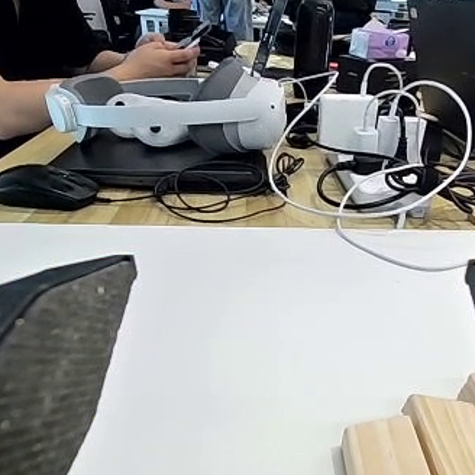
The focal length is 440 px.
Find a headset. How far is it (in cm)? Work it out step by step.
Location: (228, 112)
Edge pixels: (55, 126), (284, 100)
Size in the image = sqrt((284 - 55)^2 + (126 - 100)^2) = 230 px
Real size: about 26.6 cm
Distance from the camera = focal length * real size / size in the image = 440 * 26.6 / 230 = 50.9 cm
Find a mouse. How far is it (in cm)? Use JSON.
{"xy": [41, 187], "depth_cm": 43.6}
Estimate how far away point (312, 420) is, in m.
0.242
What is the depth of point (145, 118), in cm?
50.8
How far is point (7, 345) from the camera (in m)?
0.058
